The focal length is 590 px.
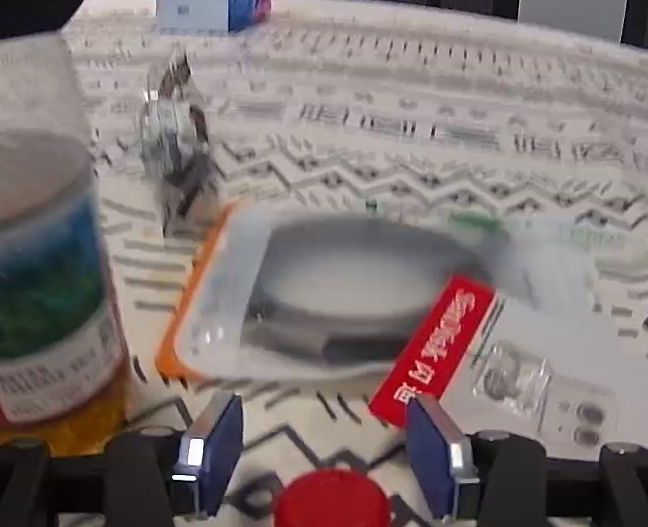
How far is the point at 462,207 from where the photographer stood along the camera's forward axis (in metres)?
0.332

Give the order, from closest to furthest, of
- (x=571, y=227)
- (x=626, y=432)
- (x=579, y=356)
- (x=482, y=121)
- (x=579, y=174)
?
(x=626, y=432), (x=579, y=356), (x=571, y=227), (x=579, y=174), (x=482, y=121)

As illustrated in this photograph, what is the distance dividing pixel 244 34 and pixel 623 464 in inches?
26.66

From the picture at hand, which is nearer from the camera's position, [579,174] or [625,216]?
[625,216]

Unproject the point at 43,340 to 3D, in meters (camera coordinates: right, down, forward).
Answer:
(-0.073, 0.020, 0.144)

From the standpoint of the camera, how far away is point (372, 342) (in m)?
0.216

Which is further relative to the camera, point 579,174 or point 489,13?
point 489,13

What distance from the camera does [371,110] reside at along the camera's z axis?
1.484 ft

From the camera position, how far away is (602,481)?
0.265ft

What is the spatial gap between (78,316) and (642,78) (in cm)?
68.5

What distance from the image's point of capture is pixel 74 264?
0.474 feet

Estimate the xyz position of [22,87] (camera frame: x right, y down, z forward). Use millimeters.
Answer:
(-68, -40, 119)

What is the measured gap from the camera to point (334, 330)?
221 mm

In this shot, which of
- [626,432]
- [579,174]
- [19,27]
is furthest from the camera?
[579,174]

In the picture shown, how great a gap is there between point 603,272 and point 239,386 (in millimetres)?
182

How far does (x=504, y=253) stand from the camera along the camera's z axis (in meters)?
0.264

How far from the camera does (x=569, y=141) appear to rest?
42.5cm

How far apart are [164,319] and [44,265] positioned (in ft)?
0.336

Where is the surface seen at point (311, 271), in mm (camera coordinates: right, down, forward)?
(-5, 3, 252)

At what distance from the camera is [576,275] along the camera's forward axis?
0.260 meters

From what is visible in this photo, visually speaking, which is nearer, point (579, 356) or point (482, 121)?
point (579, 356)

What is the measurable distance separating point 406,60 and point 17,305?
52.9 cm

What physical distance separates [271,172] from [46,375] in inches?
8.97
